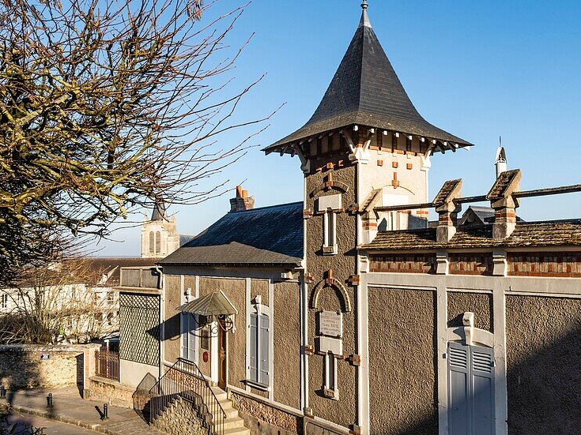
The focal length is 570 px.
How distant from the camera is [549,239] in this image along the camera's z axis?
753cm

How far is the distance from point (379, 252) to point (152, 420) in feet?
32.1

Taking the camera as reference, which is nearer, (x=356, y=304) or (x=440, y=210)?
(x=440, y=210)

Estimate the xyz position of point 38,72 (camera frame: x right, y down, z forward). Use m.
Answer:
(-2.78, -1.61, 6.50)

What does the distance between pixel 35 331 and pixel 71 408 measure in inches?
262

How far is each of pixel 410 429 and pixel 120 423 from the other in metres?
10.2

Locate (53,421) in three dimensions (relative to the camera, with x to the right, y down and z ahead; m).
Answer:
(-7.25, 6.28, 17.70)

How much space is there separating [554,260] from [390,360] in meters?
3.76

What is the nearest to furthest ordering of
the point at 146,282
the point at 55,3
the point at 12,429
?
the point at 55,3, the point at 12,429, the point at 146,282

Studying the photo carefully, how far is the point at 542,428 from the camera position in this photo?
7.55 meters

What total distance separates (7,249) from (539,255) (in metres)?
8.46

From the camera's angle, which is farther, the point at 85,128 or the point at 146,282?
the point at 146,282

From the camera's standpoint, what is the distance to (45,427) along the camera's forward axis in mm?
17006

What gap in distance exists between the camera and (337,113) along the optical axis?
11.8 m

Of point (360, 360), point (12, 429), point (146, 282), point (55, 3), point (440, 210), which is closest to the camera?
point (55, 3)

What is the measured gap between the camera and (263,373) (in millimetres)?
13718

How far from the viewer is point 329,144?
11.9 metres

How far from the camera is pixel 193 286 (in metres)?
16.8

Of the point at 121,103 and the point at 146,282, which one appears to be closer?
the point at 121,103

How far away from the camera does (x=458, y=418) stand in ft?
28.8

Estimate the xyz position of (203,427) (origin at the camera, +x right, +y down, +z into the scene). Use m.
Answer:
(-2.18, 5.29, 14.34)

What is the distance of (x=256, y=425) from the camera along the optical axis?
13.9 meters

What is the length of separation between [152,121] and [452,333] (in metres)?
5.55
